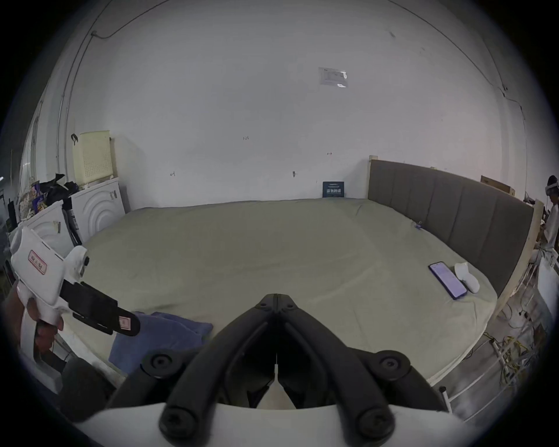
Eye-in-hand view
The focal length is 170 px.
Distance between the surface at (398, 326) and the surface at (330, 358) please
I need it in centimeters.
35.2
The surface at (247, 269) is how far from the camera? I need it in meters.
0.466
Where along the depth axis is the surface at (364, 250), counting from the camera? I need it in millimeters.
517
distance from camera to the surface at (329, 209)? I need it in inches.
36.6
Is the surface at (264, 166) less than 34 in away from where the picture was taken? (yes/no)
no
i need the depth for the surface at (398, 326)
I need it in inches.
9.7
